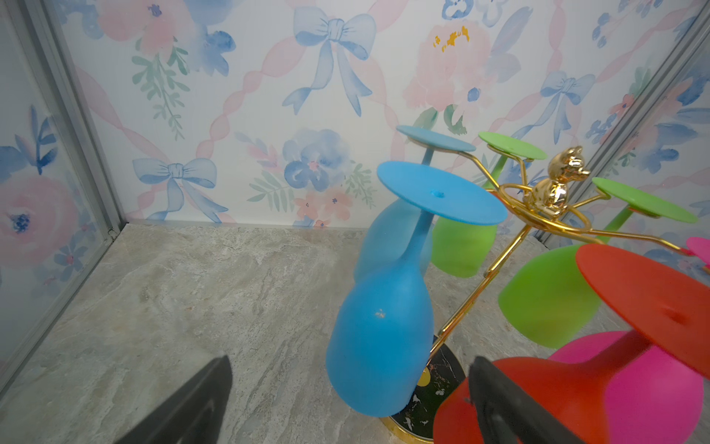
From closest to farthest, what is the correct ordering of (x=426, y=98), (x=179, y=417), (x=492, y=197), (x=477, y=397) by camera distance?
(x=179, y=417) → (x=477, y=397) → (x=492, y=197) → (x=426, y=98)

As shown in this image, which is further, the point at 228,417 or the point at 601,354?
the point at 228,417

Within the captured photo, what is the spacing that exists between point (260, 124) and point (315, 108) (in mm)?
110

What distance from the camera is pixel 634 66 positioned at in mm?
589

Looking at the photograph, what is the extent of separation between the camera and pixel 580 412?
0.128m

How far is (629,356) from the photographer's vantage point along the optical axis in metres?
0.113

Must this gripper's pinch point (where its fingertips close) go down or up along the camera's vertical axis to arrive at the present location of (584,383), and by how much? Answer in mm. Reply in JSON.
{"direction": "down", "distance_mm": 24}

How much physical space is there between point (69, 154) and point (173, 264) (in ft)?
0.743

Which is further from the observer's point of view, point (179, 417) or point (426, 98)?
point (426, 98)

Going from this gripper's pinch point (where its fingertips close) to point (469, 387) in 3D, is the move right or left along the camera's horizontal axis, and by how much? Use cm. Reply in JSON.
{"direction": "right", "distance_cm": 4.6}

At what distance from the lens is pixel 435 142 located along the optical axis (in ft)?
0.739

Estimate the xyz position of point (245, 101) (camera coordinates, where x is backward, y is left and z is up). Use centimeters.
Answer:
(-45.6, 19.0, 21.7)

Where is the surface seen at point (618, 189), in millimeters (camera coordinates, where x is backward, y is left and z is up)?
(-235, -255, 35)

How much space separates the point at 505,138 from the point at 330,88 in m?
0.322

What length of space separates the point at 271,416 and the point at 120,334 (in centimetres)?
23.2

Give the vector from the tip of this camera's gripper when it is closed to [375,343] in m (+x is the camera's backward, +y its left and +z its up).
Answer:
(-0.077, -0.019, -0.023)

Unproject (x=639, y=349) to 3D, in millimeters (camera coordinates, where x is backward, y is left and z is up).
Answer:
(-111, -129, -50)

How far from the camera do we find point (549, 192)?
0.188 meters

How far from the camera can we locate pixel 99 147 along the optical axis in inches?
17.19

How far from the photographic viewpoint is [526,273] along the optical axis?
0.304 metres

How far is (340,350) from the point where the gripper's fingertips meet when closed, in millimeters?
105

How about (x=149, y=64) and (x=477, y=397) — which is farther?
(x=149, y=64)

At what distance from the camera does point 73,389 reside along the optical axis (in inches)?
11.11

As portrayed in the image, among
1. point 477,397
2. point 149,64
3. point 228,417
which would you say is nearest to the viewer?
point 477,397

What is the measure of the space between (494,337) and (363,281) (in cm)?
41.5

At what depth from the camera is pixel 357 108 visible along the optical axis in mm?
509

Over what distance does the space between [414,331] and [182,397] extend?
139 mm
